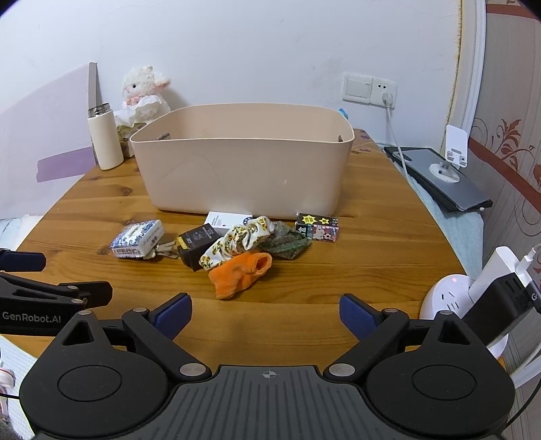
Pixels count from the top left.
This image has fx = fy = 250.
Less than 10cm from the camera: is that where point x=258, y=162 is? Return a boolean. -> False
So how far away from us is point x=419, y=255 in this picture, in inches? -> 11.5
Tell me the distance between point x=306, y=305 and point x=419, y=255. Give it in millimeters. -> 174
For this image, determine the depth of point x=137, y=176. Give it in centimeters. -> 46.0
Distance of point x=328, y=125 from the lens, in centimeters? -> 39.8
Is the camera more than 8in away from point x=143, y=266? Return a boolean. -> True
